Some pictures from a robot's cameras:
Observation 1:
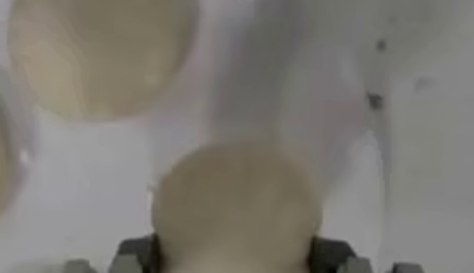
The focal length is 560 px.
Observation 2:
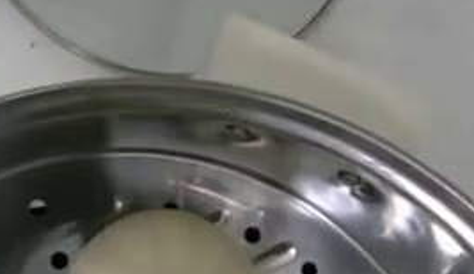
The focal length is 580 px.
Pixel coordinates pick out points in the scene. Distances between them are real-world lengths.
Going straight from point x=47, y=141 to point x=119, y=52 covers 170mm.
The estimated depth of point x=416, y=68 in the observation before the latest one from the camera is 346mm.
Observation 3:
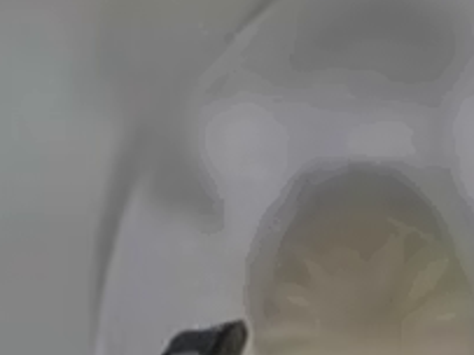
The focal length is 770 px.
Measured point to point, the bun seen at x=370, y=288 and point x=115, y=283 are 90mm apart.
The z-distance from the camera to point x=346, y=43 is 271mm.
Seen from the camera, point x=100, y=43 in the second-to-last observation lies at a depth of 395mm.
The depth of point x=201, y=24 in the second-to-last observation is 420mm.
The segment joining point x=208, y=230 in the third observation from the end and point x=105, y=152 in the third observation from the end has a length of 116mm.
